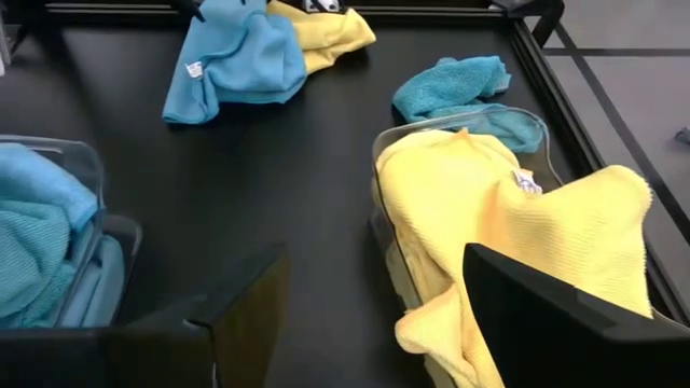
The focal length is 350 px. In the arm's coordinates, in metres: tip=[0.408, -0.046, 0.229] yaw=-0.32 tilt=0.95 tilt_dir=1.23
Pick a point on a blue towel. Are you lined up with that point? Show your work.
Blue towel: pixel (240, 60)
Spot straight below the gripper: (350, 368)
Error right in the picture: about -0.135 m
Error up in the picture: about 0.322 m
Picture right, in the arm's axes = (cos(yaw), sin(yaw)) = (cos(-0.32), sin(-0.32)) = (0.949, -0.315)
Picture up, in the arm's axes = (-sin(yaw), cos(yaw)) = (0.315, 0.949)
Move = error right * picture right + error up * picture up = -0.135 * (0.949, -0.315) + 0.322 * (0.315, 0.949) = (-0.027, 0.348) m
Target = tip + move = (0.408, -0.046) + (-0.027, 0.348) = (0.381, 0.302) m
Distance to move = sqrt((-0.027)^2 + 0.348^2) = 0.349 m
Lined up (within 0.02 m)? 0.349 >= 0.02, so no
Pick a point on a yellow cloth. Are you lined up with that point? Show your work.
Yellow cloth: pixel (568, 231)
Spot straight below the gripper: (350, 368)
Error right in the picture: about 0.111 m
Error up in the picture: about 0.044 m
Picture right, in the arm's axes = (cos(yaw), sin(yaw)) = (cos(-0.32), sin(-0.32)) = (0.949, -0.315)
Picture up, in the arm's axes = (-sin(yaw), cos(yaw)) = (0.315, 0.949)
Move = error right * picture right + error up * picture up = 0.111 * (0.949, -0.315) + 0.044 * (0.315, 0.949) = (0.119, 0.007) m
Target = tip + move = (0.408, -0.046) + (0.119, 0.007) = (0.527, -0.039) m
Distance to move = sqrt(0.119^2 + 0.007^2) = 0.119 m
Lined up (within 0.02 m)? 0.119 >= 0.02, so no
